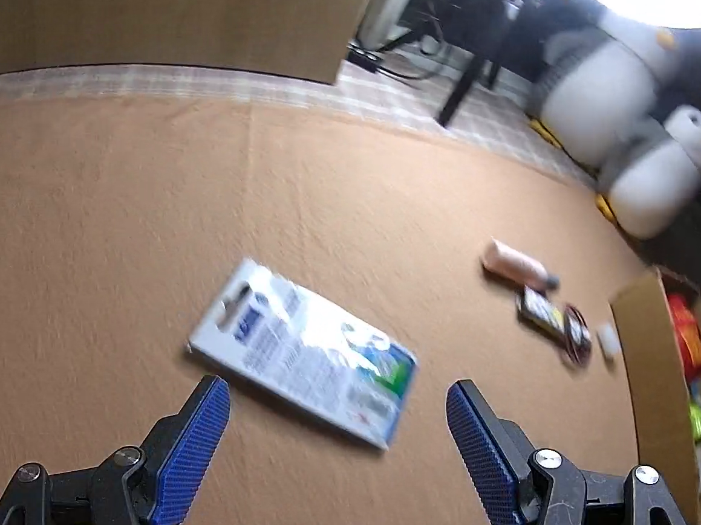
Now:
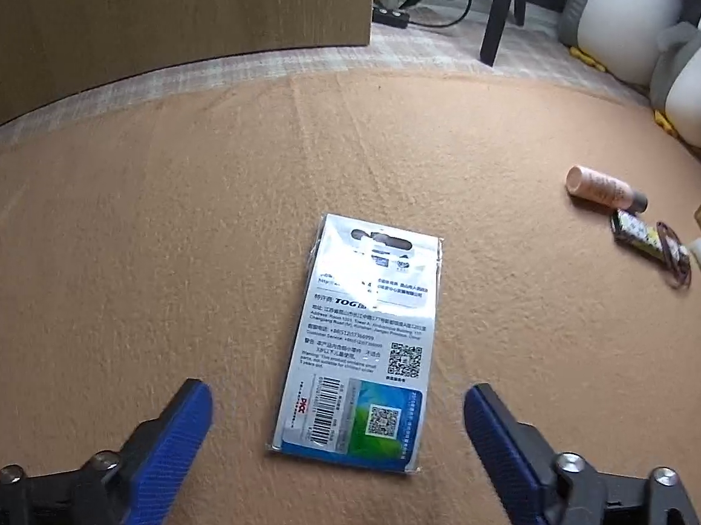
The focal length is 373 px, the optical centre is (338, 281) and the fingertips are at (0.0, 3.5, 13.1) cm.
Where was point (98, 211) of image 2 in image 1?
[52, 198]
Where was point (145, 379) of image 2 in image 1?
[70, 368]
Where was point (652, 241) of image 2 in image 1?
[554, 322]
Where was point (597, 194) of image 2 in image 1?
[509, 270]
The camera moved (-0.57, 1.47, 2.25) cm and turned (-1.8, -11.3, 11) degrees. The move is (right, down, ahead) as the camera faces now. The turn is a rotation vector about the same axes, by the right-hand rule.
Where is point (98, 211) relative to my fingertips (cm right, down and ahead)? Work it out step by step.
Match in image 1: (52, 198)
Lens distortion: too large to triangulate
Depth by eye ~ 17.8 cm
Right of the camera ~ -13.7 cm
Down from the camera ~ -4.0 cm
Offset = (right, down, depth) - fingertips = (-13.7, -4.0, 17.8) - (0.0, 3.5, 13.1) = (-13.7, -7.5, 4.7) cm
Is that point where the fingertips would close? no
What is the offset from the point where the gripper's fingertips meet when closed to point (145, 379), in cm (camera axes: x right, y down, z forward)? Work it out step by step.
Match in image 1: (70, 368)
Lens distortion: too large to triangulate
Depth by eye ~ 14.0 cm
Right of the camera ~ -8.3 cm
Down from the camera ~ 4.2 cm
Offset = (right, down, depth) - fingertips = (-8.3, 4.2, 14.0) - (0.0, 3.5, 13.1) = (-8.3, 0.7, 0.9) cm
Is that point where the fingertips would close? no
